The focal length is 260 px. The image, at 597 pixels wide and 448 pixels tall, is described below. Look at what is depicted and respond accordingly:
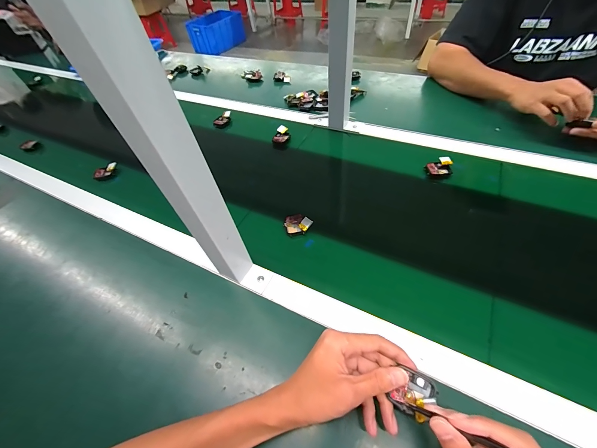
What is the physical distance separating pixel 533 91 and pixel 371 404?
65.3 centimetres

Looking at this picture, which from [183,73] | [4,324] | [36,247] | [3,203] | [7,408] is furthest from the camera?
[183,73]

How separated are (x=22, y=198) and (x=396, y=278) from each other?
2.785ft

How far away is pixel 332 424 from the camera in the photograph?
0.947ft

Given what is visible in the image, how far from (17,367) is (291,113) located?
0.697 metres

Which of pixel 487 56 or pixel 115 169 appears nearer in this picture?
pixel 115 169

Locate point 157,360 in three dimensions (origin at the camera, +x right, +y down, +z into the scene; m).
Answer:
(-0.188, 0.181, 0.346)

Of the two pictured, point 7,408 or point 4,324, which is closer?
point 7,408

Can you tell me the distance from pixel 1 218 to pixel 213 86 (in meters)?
0.669

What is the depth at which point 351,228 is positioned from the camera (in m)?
0.905

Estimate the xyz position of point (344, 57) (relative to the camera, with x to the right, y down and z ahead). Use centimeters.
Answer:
(9.1, -32.6, 51.2)

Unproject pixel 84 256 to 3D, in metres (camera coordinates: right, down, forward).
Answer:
(-0.387, 0.059, 0.473)

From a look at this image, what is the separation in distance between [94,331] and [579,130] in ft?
2.946

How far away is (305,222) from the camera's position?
0.449 meters

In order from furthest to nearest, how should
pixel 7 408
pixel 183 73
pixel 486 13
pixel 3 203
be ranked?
1. pixel 183 73
2. pixel 486 13
3. pixel 3 203
4. pixel 7 408

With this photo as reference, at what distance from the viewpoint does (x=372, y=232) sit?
2.995 feet

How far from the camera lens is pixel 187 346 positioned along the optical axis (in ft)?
1.158

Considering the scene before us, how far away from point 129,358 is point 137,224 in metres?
0.827

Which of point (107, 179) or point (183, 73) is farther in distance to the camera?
point (183, 73)

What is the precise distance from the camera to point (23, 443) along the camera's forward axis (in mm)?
299

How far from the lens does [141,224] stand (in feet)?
3.435

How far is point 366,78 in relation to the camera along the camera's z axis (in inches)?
31.28

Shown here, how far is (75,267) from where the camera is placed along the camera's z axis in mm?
451
